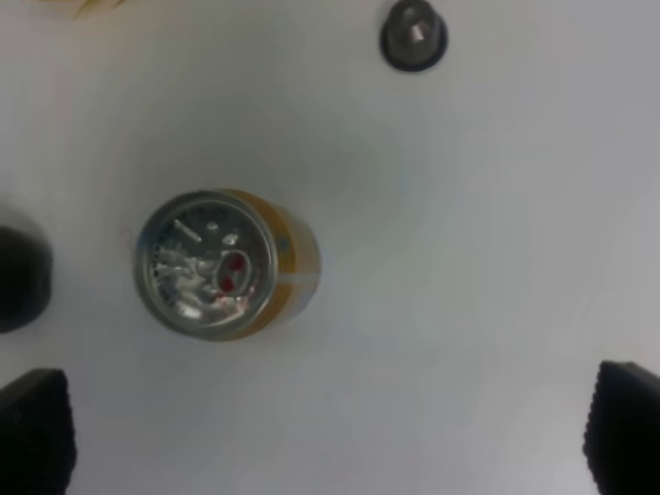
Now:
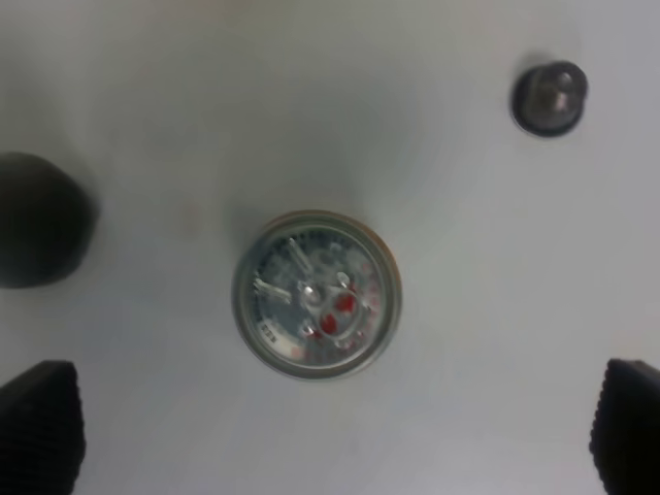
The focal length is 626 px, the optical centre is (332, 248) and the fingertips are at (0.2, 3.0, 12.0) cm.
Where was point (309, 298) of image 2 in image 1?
[204, 266]
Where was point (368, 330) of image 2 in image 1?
[260, 280]
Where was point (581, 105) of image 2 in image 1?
[441, 32]
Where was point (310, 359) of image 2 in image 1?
[217, 318]
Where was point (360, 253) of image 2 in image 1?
[236, 214]
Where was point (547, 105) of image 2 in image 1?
[406, 41]
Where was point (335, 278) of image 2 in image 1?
[222, 243]
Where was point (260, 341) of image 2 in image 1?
[171, 315]
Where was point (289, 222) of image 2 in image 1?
[171, 206]
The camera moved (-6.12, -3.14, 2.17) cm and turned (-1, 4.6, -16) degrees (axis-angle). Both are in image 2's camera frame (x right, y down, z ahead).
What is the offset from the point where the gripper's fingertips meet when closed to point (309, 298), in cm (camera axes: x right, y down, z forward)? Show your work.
Same point in image 1: (204, 266)
Lens distortion: small
With the camera's turn undone = (204, 266) rotated by (1, -4.6, 16) degrees = (153, 212)
Parallax in x = 153 − 309 = -156 px
Pixels from centre = 153 − 332 = -179 px
Depth = (focal length × move right − pixels from centre × move ahead) / parallax = (626 × (-6.12) − (-179) × 2.17) / (-156) = (-3831.12 − (-388.43)) / (-156) = -3442.69 / (-156) = 22.1 cm
Right of the camera = (x − centre x) × depth / focal length = (309 − 332) × 22.1 / 626 = -0.8 cm
Down from the camera = (y − centre y) × depth / focal length = (298 − 248) × 22.1 / 626 = 1.8 cm
Offset = (right, down, depth) − fingertips = (-0.8, 1.8, 22.1) − (0.2, 3.0, 12.0) = (-1.0, -1.2, 10.1) cm
Between the fingers? no
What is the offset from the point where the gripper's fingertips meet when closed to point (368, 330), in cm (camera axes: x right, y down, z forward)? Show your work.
Same point in image 1: (260, 280)
Lens distortion: small
With the camera's turn undone = (260, 280) rotated by (1, -4.6, 16) degrees = (205, 241)
Parallax in x = 205 − 368 = -163 px
Pixels from centre = 205 − 332 = -127 px
Depth = (focal length × move right − pixels from centre × move ahead) / parallax = (626 × (-6.12) − (-127) × 2.17) / (-163) = (-3831.12 − (-275.59)) / (-163) = -3555.53 / (-163) = 21.8 cm
Right of the camera = (x − centre x) × depth / focal length = (368 − 332) × 21.8 / 626 = 1.3 cm
Down from the camera = (y − centre y) × depth / focal length = (330 − 248) × 21.8 / 626 = 2.9 cm
Offset = (right, down, depth) − fingertips = (1.3, 2.9, 21.8) − (0.2, 3.0, 12.0) = (1.1, -0.1, 9.8) cm
Between the fingers? no
